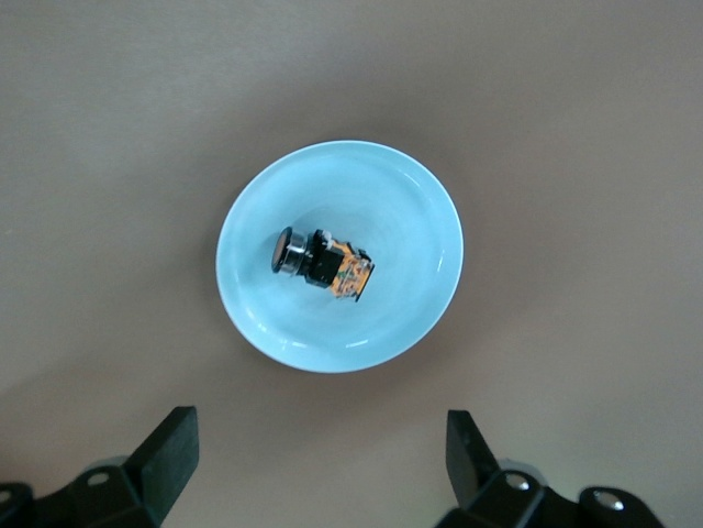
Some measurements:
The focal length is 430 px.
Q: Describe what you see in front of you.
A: A round, light blue dish sits on a plain greyish-beige surface. In it lies a small device with a black and silver cylindrical end and an orange and black body. Two black gripper fingers reach in from the bottom corners.
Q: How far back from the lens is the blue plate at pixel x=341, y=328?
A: 36 cm.
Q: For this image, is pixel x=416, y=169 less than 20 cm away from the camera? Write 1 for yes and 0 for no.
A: 0
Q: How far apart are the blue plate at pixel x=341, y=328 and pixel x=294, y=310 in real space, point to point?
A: 4 cm.
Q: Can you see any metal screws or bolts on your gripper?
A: Yes, there are shiny bolts on the black gripper fingers.
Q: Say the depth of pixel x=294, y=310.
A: 34 cm.
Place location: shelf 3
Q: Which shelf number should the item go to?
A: Shelf 3
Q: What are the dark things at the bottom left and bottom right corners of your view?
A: Black gripper fingers
